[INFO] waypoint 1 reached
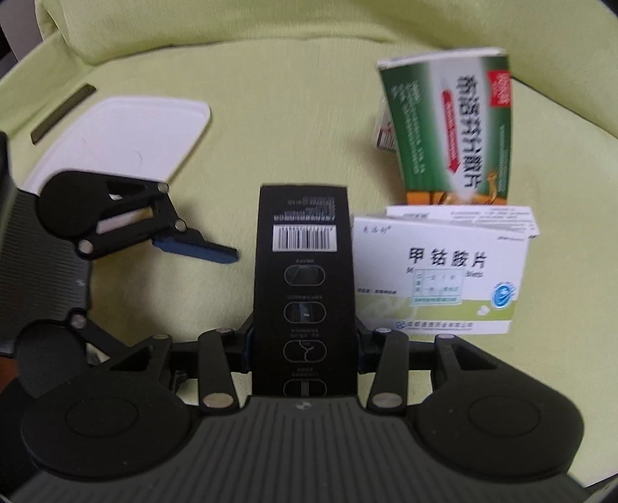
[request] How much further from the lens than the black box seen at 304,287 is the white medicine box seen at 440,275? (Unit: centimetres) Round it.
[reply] 5 centimeters
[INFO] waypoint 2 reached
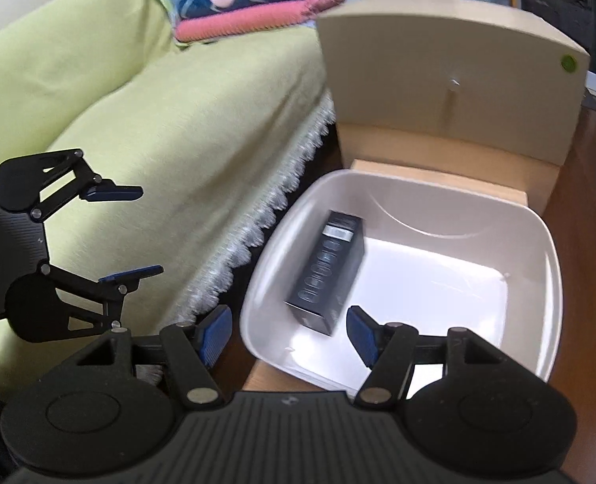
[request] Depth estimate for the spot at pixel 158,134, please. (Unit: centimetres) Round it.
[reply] 35 centimeters
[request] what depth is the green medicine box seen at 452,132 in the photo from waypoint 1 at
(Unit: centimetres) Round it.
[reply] 15 centimeters
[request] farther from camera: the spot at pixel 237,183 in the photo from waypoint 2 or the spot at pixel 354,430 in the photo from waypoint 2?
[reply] the spot at pixel 237,183 in the photo from waypoint 2
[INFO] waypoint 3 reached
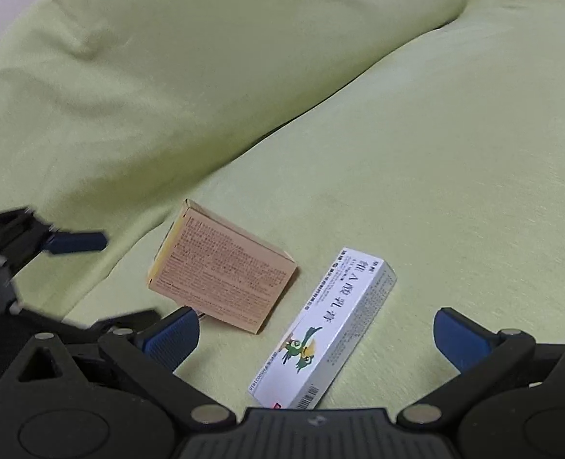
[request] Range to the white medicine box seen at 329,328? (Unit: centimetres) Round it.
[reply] 20 centimeters
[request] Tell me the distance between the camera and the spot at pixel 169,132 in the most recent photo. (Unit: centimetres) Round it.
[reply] 53 centimeters
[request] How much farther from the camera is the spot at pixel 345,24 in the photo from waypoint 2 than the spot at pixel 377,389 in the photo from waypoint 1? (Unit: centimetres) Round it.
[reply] 26 centimeters
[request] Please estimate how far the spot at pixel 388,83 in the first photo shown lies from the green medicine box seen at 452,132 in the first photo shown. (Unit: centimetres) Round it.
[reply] 5 centimeters
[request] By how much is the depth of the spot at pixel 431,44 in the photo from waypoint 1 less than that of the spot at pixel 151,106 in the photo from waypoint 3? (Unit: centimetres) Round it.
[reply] 14 centimeters
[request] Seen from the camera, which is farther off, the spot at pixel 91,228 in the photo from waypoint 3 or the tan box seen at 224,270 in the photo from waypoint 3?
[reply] the spot at pixel 91,228 in the photo from waypoint 3
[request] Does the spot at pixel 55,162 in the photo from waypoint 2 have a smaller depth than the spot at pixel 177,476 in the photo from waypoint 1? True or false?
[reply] false
